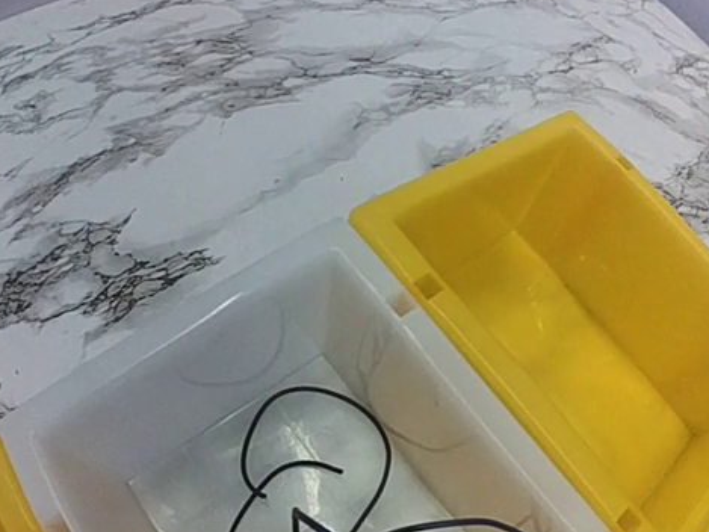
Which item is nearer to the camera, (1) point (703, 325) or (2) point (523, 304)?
(1) point (703, 325)

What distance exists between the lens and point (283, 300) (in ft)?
0.501

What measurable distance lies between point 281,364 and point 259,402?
0.023 meters

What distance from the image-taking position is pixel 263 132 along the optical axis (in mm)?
284

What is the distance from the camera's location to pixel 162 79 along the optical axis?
30.5 centimetres

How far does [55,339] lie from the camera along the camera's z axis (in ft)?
0.681

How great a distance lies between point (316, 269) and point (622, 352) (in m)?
0.167

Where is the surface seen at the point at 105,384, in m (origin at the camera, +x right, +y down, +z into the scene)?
(-0.067, 0.030, 0.123)

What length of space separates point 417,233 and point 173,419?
0.107 metres

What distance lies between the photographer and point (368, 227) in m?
0.155

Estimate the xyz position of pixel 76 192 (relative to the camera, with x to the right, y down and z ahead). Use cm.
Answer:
(-15.3, -4.2, 25.2)

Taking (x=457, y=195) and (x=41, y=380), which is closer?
(x=457, y=195)

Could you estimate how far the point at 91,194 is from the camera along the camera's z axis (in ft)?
0.826

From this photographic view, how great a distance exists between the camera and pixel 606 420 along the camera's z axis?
0.678 feet

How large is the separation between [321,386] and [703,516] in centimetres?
16.4

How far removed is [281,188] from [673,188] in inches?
10.18

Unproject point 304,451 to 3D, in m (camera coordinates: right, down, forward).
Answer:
(-0.020, 0.072, 0.191)

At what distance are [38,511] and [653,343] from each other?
0.818 ft

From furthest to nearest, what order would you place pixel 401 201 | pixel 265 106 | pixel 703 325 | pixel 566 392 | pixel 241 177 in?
pixel 265 106
pixel 241 177
pixel 566 392
pixel 703 325
pixel 401 201

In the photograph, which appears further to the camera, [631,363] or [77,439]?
[631,363]

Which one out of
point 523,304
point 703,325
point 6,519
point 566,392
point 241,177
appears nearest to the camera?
point 6,519

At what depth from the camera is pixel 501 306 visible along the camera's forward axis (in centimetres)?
23.3

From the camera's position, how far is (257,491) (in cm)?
17.9
